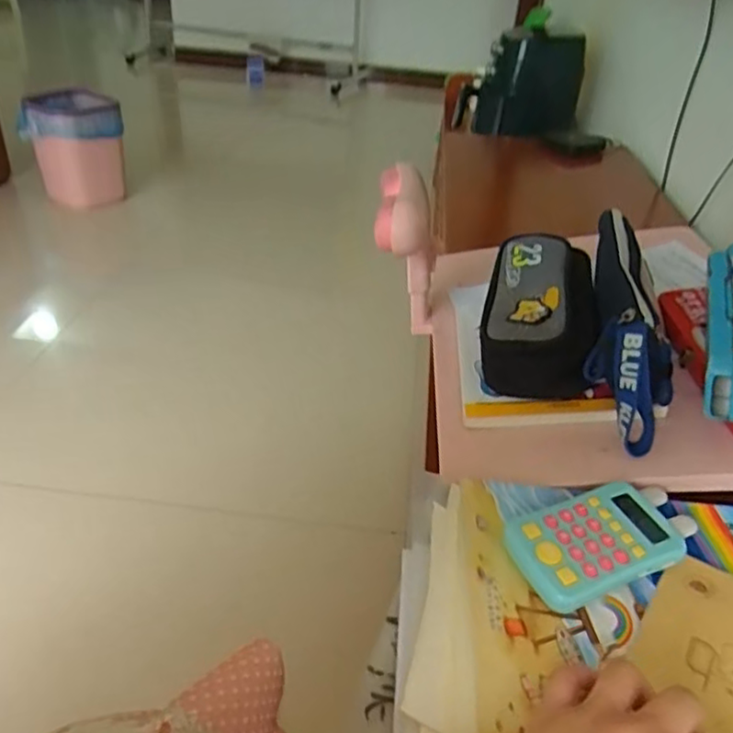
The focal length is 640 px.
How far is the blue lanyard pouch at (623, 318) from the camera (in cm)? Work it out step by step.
Edge pixels: (629, 223), (629, 454)
Physical size: about 20.8 cm
Size in the image = 454 - 223 = 231 px
Depth = focal length * physical size / size in the image = 640 * 20.8 / 231 = 57.6 cm
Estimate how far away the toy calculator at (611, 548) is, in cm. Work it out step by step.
Edge pixels: (538, 596), (694, 522)
Physical size: about 12.0 cm
Size in the image = sqrt((694 - 538)^2 + (596 - 522)^2) = 173 px
Depth = focal length * physical size / size in the image = 640 * 12.0 / 173 = 44.4 cm
